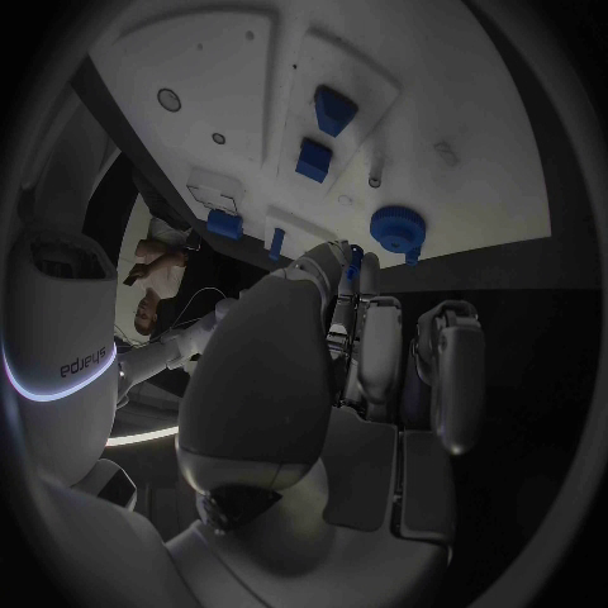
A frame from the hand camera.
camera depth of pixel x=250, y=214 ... 24.3cm
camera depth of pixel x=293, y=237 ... 23.4cm
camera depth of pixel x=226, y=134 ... 9.8cm
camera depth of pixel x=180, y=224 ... 106.5cm
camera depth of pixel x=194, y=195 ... 17.7cm
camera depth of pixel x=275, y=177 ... 14.9cm
